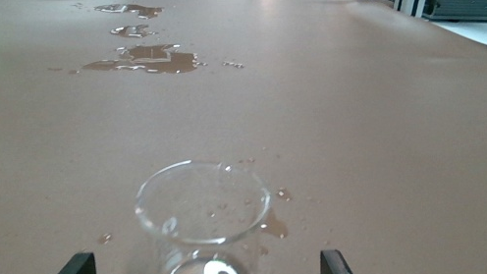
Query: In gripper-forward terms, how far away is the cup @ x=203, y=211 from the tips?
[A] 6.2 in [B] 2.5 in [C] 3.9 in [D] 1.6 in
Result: [B] 2.5 in
